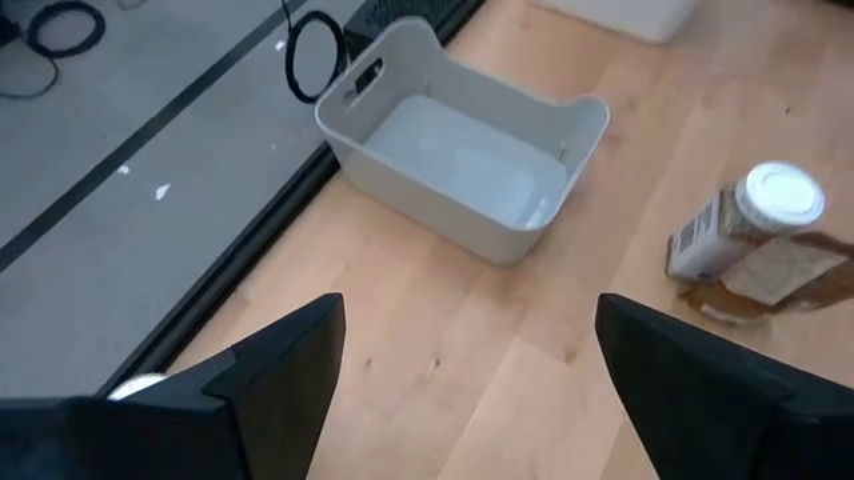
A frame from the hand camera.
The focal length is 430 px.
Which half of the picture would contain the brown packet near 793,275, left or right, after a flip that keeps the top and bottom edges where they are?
left

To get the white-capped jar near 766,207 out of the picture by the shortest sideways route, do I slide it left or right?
right

